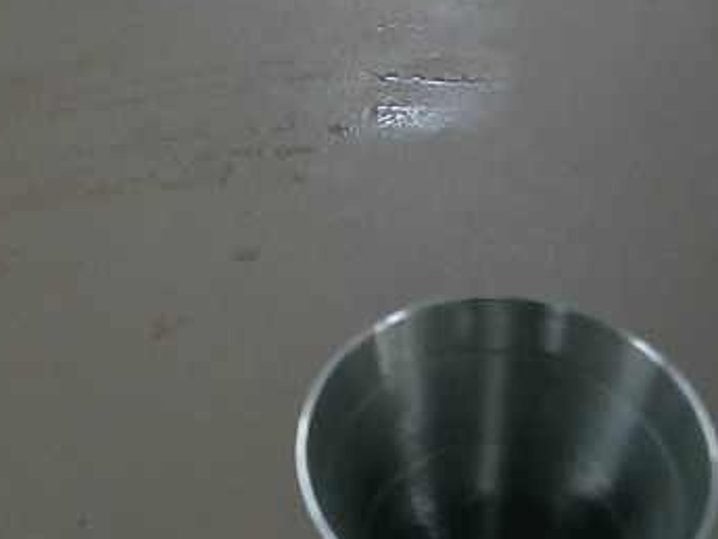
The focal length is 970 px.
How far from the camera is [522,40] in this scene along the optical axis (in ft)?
1.081

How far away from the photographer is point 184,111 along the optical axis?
1.106 feet

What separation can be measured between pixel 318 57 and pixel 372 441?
0.672 ft

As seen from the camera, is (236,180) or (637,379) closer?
(637,379)

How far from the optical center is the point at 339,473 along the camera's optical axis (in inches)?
6.39

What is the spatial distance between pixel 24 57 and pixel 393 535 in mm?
271

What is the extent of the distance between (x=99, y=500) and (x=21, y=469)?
25mm

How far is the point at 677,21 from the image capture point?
12.67 inches

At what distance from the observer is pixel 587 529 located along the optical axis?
0.170m

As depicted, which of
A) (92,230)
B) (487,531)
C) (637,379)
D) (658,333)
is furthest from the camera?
(92,230)

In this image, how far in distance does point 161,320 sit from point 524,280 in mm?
104

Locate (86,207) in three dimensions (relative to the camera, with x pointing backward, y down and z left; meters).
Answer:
(-0.316, -0.020, 0.087)

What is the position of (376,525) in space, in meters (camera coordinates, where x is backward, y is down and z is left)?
(-0.174, 0.045, -0.003)

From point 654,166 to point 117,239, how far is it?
16.5 cm

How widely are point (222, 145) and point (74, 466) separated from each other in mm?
116

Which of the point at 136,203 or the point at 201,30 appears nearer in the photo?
the point at 136,203

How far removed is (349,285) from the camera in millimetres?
277

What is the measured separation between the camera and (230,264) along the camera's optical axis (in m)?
0.290

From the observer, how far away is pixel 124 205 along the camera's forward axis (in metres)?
0.314

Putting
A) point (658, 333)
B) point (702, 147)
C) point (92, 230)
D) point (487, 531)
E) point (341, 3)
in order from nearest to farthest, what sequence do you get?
point (487, 531)
point (658, 333)
point (702, 147)
point (92, 230)
point (341, 3)

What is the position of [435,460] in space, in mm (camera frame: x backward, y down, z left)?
(-175, 34, -14)

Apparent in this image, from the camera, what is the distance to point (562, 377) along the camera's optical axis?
0.546 ft

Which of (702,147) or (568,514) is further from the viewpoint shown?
(702,147)
